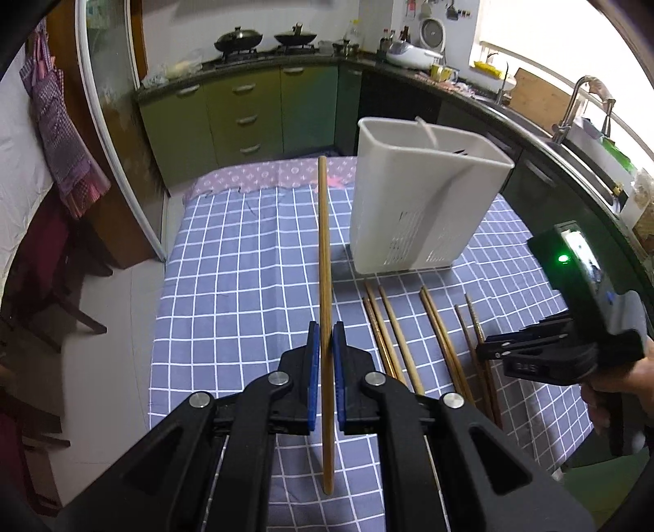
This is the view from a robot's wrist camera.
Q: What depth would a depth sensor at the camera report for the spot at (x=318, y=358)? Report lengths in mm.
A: 96
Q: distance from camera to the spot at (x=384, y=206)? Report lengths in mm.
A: 202
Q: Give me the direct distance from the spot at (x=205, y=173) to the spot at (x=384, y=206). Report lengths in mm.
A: 1690
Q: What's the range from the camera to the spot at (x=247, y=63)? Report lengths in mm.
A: 1059
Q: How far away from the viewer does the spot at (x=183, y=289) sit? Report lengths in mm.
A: 263
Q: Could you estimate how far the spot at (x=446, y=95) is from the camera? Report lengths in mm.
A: 739
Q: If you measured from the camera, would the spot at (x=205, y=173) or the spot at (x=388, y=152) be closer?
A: spot at (x=388, y=152)
